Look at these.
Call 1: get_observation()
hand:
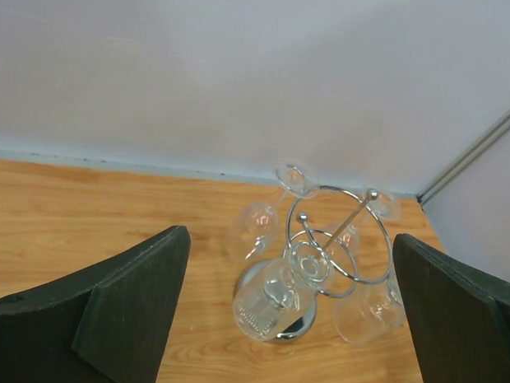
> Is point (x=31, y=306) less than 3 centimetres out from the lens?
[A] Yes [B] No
B
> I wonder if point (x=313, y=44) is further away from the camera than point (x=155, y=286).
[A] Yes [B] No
A
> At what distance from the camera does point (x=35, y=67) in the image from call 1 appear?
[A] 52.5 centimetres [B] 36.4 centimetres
A
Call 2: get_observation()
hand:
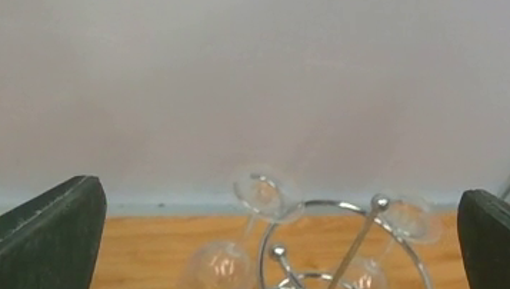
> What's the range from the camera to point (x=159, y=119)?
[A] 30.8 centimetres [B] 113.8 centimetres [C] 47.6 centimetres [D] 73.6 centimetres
D
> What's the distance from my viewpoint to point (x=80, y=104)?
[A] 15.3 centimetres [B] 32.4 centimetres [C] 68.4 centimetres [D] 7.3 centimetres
C
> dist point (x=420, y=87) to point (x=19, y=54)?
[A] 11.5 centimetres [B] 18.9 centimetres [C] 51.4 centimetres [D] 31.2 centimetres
C
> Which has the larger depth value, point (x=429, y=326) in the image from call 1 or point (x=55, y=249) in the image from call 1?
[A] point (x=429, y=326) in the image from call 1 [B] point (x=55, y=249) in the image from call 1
B
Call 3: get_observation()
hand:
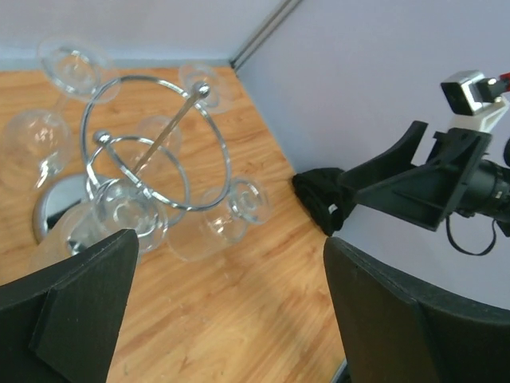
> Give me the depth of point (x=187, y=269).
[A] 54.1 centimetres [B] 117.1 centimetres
A
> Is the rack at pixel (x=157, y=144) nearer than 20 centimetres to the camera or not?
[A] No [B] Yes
A
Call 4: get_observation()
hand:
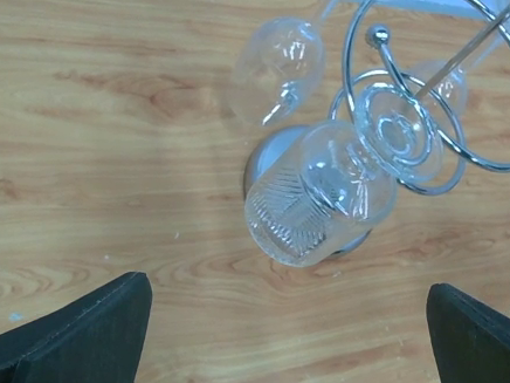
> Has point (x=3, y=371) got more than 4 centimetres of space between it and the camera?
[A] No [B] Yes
B
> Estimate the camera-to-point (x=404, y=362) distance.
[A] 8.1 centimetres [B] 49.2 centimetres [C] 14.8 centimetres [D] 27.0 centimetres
B
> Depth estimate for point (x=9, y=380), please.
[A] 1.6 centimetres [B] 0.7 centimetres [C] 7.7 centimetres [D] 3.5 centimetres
C
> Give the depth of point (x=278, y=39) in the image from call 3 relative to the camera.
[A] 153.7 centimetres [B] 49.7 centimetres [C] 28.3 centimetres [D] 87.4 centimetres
D
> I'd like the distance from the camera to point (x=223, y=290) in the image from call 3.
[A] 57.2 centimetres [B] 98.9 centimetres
A
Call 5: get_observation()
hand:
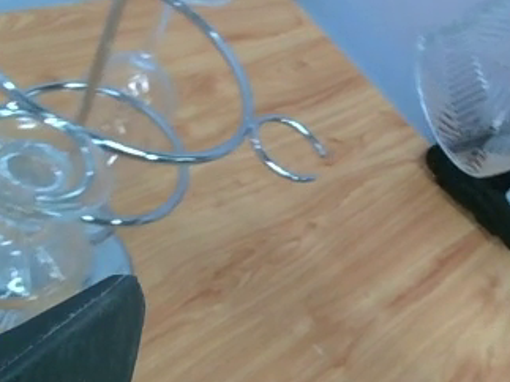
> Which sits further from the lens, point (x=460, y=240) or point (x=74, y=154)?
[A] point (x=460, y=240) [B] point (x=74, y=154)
A
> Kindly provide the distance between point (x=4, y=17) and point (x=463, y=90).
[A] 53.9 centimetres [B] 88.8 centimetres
A
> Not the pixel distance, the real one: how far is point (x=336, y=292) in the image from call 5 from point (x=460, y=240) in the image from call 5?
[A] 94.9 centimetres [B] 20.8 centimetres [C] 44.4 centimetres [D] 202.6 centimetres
B
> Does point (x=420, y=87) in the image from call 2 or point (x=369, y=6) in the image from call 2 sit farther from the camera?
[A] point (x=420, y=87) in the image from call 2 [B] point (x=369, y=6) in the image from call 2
A
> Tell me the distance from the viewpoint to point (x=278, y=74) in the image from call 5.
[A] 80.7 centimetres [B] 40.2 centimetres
A
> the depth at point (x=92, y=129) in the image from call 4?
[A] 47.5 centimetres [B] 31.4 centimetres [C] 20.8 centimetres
A
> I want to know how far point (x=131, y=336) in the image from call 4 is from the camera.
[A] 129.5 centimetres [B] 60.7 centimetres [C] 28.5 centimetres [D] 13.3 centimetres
D
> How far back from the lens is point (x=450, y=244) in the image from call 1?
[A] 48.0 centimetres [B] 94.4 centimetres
B
